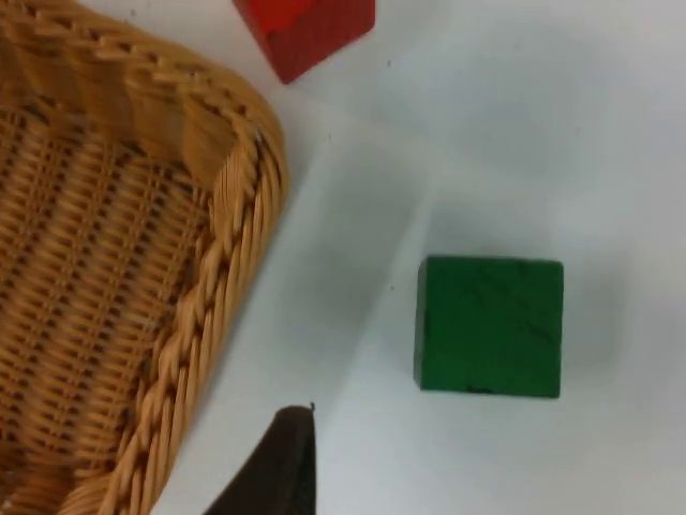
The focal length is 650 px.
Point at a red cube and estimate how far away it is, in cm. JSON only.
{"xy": [306, 27], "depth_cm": 25.5}
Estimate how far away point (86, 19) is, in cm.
23.2
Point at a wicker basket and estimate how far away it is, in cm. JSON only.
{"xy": [232, 267], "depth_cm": 22.1}
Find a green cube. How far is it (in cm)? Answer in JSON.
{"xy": [488, 325], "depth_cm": 23.4}
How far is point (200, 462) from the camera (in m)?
0.280
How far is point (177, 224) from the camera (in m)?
0.277
